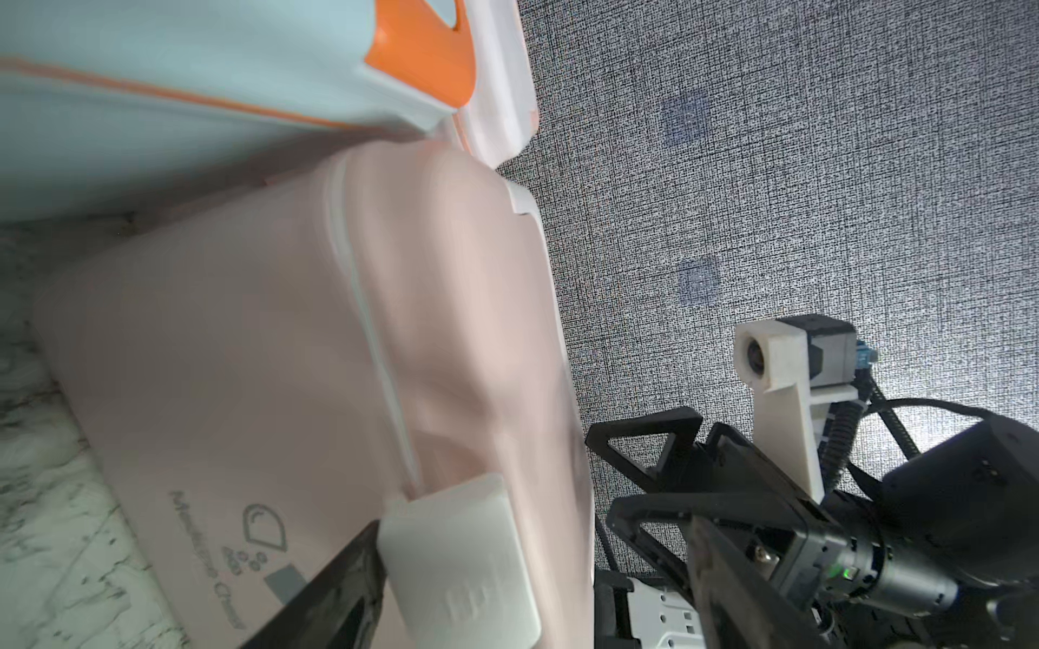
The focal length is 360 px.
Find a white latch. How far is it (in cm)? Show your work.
Position in the image: (460, 556)
Endpoints: (393, 591), (524, 557)
Size in the image = sqrt((524 - 393)**2 + (591 - 557)**2) = 135 px
Actual size ~ 3.2 cm
Depth = focal length * actual size / size in the image = 360 * 3.2 / 135 = 8.5 cm
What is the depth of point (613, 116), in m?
0.572
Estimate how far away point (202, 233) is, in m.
0.099
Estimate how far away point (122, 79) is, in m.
0.049
